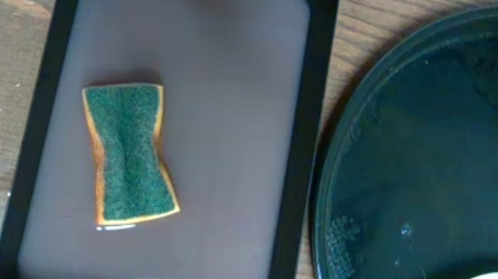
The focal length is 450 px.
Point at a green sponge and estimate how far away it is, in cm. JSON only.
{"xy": [131, 154], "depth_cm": 29.9}
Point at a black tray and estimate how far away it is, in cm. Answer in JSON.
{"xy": [433, 146], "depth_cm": 35.1}
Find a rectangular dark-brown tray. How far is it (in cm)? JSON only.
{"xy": [54, 90], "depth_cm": 31.7}
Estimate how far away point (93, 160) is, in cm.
31.8
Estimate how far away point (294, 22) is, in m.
0.35
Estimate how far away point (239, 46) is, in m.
0.34
